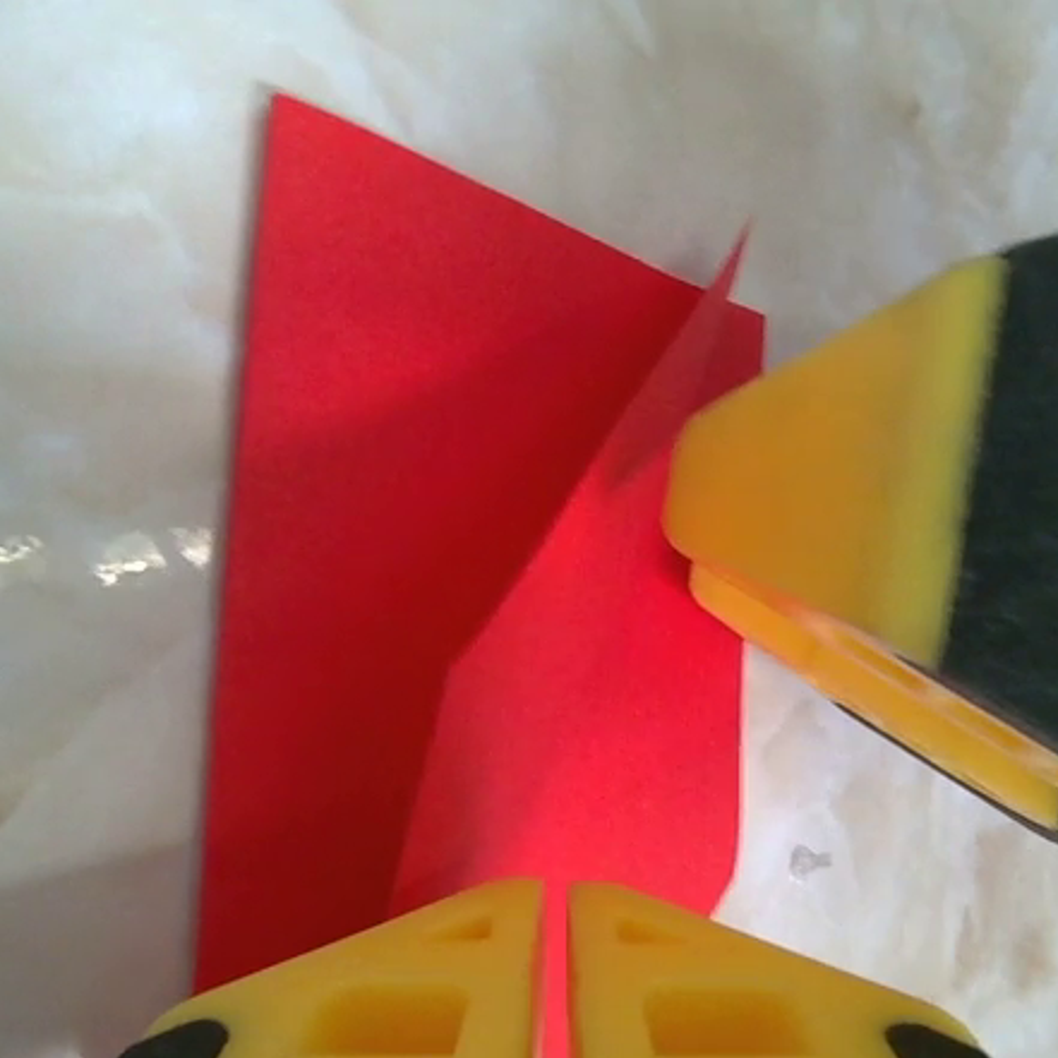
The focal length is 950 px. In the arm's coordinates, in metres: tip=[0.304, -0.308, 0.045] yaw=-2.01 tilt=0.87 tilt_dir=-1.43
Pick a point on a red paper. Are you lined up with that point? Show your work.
Red paper: pixel (478, 682)
Spot straight below the gripper: (382, 856)
Error right in the image ≈ 0.015 m
Error up in the image ≈ 0.020 m
Image right, in the arm's axes = (cos(yaw), sin(yaw)) = (cos(-2.01), sin(-2.01)) = (-0.425, -0.905)
Image up, in the arm's axes = (-sin(yaw), cos(yaw)) = (0.905, -0.425)
Move = error right × image right + error up × image up = 0.015 × (-0.425, -0.905) + 0.020 × (0.905, -0.425) = (0.012, -0.022) m
Goal = tip + move = (0.304, -0.308) + (0.012, -0.022) = (0.316, -0.330) m
Length of the move = √(0.012² + (-0.022)²) = 0.025 m
Lined up (within 0.02 m)? 0.025 ≥ 0.02, so no
